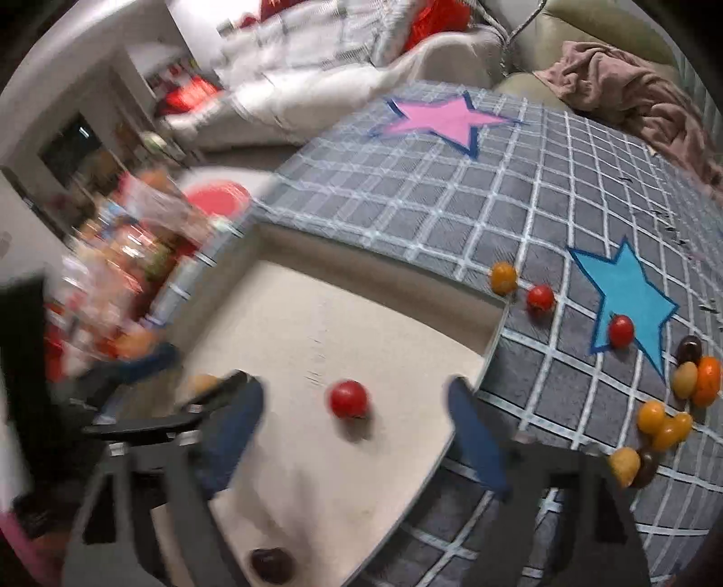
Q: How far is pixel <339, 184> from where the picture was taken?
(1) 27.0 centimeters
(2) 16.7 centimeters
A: (1)
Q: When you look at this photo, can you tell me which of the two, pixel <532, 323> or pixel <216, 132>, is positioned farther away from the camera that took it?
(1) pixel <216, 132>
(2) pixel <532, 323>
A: (1)
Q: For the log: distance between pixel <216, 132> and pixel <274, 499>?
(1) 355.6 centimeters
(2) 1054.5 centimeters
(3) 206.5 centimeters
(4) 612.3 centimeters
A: (3)
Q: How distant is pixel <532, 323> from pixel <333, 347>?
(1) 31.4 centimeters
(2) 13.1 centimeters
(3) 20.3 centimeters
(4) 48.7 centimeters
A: (2)
